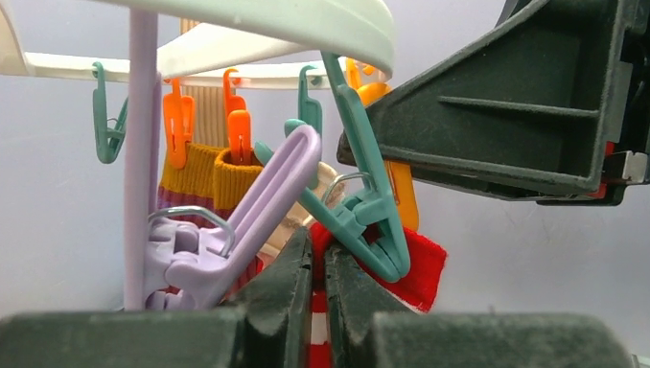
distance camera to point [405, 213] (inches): 5.7
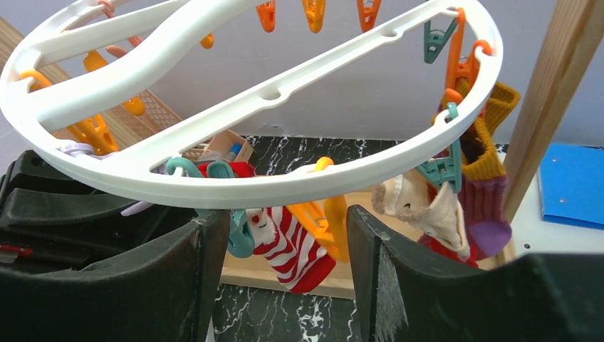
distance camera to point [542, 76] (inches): 9.7
